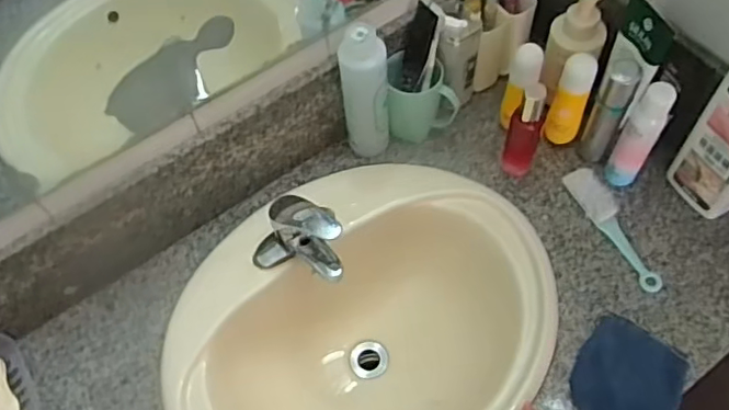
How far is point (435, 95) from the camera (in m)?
0.868
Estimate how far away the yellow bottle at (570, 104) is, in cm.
87.1
